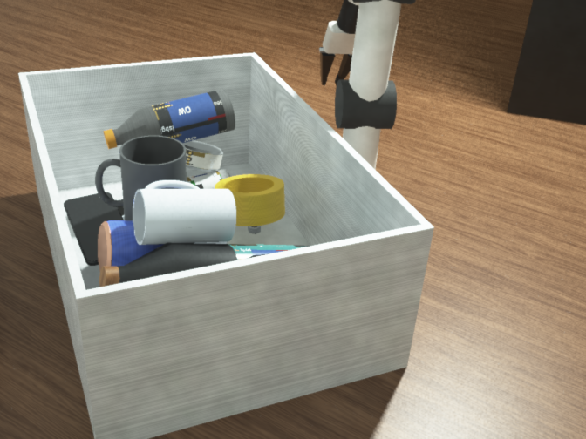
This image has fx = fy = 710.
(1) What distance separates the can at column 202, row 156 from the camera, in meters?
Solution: 1.169
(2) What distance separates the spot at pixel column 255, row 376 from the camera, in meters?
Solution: 0.834
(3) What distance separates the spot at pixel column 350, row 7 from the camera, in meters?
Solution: 1.350
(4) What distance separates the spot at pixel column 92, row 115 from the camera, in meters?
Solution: 1.214
